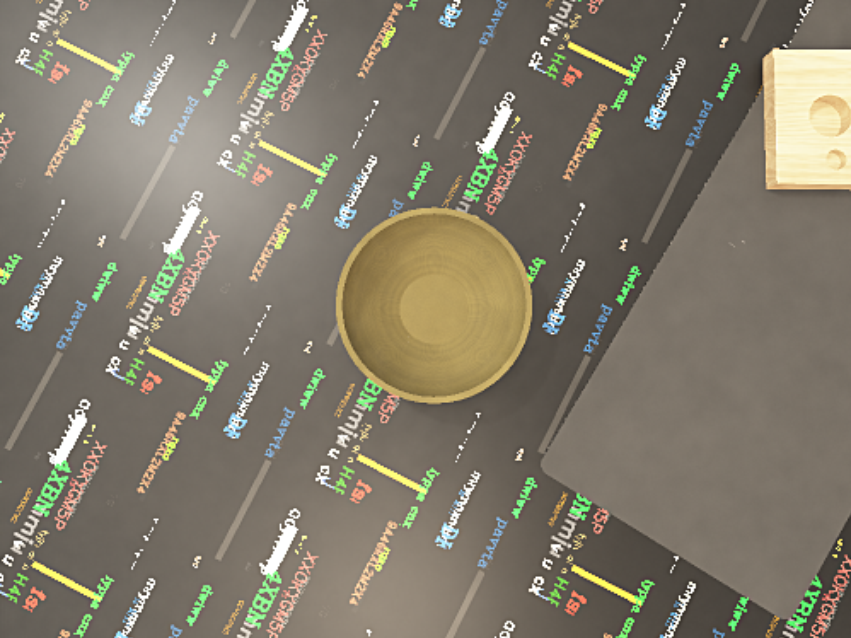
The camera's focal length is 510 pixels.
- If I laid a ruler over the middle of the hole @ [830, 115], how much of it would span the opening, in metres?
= 0.030
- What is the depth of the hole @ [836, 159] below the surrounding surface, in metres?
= 0.005
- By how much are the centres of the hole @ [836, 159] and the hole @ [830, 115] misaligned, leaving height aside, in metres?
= 0.031
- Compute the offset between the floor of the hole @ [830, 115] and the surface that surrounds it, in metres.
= 0.010
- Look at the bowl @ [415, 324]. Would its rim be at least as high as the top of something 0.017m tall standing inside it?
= Yes.
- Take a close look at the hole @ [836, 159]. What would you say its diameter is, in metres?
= 0.014
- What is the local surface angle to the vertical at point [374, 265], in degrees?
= 44
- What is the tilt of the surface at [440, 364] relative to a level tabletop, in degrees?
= 36
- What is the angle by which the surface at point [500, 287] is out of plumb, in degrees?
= 47
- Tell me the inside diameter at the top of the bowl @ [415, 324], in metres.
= 0.119
